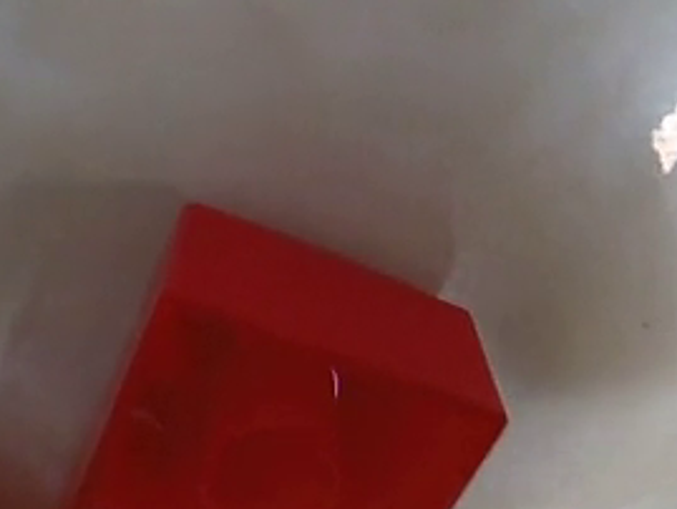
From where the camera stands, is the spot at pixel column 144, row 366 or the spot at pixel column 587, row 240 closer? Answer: spot at pixel column 144, row 366
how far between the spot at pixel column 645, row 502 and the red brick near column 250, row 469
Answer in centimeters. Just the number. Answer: 5.6
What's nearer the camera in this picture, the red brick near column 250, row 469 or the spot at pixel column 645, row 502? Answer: red brick near column 250, row 469
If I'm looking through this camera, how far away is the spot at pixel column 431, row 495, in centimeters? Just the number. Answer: 9.0
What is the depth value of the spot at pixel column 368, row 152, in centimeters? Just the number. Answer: 10.0
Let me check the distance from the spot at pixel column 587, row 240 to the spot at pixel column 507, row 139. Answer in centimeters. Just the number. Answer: 1.5
